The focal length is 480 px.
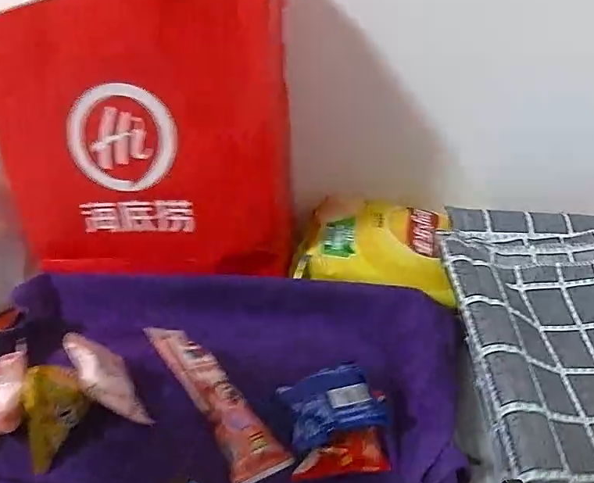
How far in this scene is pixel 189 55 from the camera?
0.29m

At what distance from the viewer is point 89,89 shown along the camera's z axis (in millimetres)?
306

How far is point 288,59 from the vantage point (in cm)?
40.0

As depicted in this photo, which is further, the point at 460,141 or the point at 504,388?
the point at 460,141

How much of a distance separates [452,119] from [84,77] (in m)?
0.30

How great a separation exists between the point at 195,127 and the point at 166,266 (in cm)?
12.2

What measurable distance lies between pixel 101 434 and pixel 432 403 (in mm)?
218

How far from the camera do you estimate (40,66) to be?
0.30 metres

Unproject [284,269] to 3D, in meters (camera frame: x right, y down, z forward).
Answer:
(-0.010, 0.022, 0.387)

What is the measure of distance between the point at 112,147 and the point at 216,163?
79mm

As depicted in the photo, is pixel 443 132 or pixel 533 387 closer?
pixel 533 387

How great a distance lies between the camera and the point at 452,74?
1.289 ft

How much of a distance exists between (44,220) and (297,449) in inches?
11.03

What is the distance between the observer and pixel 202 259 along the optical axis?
14.71 inches

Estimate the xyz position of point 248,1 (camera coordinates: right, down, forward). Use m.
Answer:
(-0.031, -0.146, 0.262)

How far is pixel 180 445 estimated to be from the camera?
279mm

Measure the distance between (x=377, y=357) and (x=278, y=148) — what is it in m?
0.17

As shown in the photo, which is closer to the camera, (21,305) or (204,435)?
(204,435)

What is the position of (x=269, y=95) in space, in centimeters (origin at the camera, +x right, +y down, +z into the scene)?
(-1.9, -9.3, 29.6)

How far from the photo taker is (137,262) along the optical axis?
15.10 inches

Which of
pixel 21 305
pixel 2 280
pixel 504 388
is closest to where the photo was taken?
pixel 504 388

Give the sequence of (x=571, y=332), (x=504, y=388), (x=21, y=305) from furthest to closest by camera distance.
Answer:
(x=21, y=305) → (x=571, y=332) → (x=504, y=388)

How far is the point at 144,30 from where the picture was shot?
27.9cm
